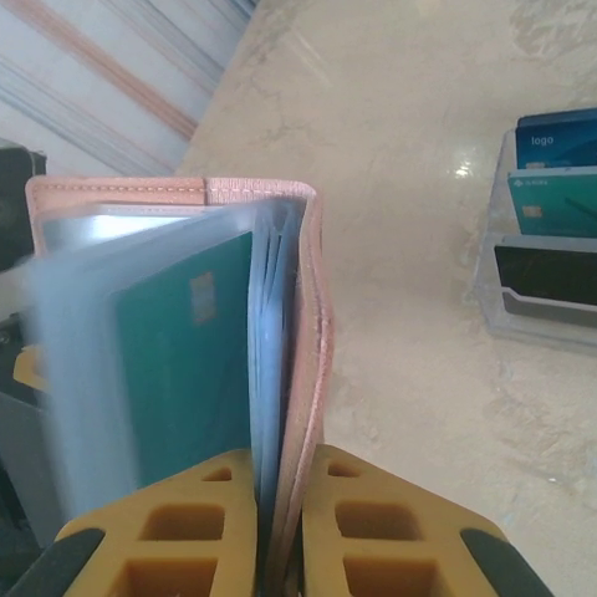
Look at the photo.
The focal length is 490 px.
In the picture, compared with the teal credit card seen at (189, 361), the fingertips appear lower.
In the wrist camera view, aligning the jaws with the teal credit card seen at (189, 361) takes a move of 2.0 cm left and 1.4 cm up.
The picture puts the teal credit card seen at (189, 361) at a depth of 10.2 cm.
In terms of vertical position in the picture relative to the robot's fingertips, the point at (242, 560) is further down.
